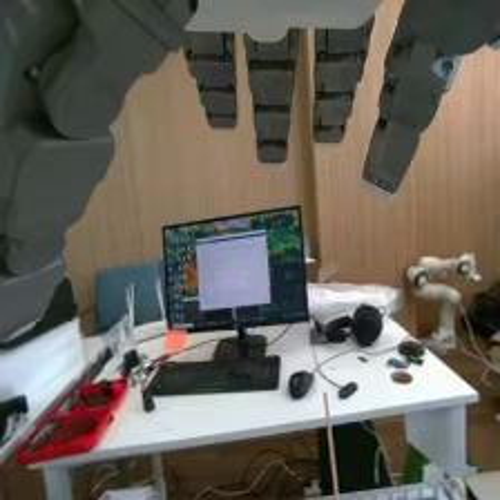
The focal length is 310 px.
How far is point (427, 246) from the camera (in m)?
2.67
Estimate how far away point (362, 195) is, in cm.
264.0
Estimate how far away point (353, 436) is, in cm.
112.0
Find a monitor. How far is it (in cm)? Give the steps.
Position in the image: (244, 271)
Endpoints: (167, 288), (305, 278)
Apparent span = √((305 - 167)² + (288 - 278)²) = 138 px
Physical span ≈ 53.3 cm
Depth = focal length × physical span / apparent span = 310 × 53.3 / 138 = 119.7 cm
